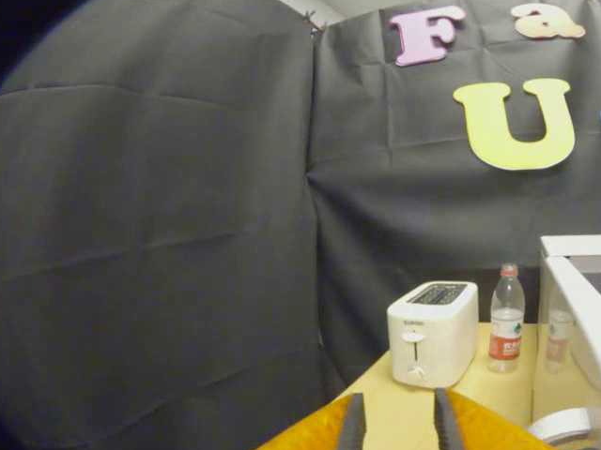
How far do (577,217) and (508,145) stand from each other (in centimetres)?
28.8

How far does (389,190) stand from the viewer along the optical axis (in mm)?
833

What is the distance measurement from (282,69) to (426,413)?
1172mm

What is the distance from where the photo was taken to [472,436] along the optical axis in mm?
64

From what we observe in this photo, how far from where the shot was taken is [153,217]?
63.0 cm

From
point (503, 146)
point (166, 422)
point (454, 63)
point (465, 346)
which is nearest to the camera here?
point (465, 346)

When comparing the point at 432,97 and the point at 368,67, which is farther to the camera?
the point at 368,67

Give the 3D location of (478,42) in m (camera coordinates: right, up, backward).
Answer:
(0.520, 0.748, -0.720)

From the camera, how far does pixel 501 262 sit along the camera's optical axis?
63.5 cm

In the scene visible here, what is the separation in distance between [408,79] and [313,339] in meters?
1.016

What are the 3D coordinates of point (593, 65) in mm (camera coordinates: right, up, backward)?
(789, 624, -452)

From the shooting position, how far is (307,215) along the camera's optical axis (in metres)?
0.965

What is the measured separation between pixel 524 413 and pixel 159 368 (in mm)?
728

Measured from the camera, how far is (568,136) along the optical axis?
1.718 feet

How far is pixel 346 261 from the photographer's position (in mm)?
932

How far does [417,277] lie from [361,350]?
38.0 centimetres

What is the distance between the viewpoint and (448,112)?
749 mm

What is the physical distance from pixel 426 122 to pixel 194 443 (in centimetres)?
119.2

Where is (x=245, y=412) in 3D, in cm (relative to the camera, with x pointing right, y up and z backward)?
(-19.5, -55.7, -66.6)

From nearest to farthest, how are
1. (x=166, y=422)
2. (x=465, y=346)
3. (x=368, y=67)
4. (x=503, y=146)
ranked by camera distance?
(x=465, y=346), (x=166, y=422), (x=503, y=146), (x=368, y=67)

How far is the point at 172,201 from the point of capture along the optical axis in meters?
0.666

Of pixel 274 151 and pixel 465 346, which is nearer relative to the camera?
pixel 465 346

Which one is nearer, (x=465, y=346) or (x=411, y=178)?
(x=465, y=346)
